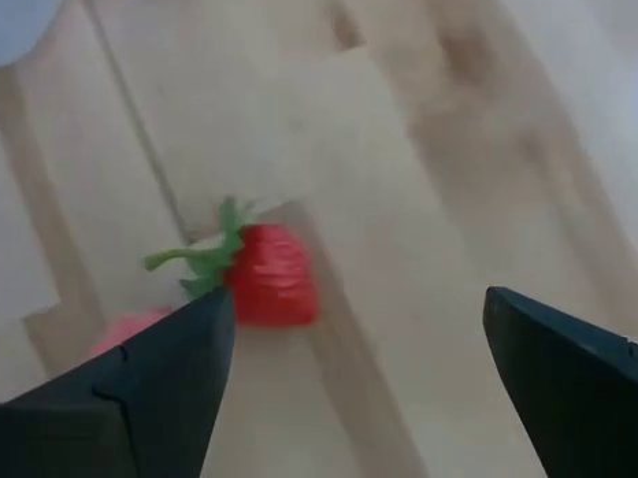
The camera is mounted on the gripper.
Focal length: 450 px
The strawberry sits 44mm from the gripper's fingertips.
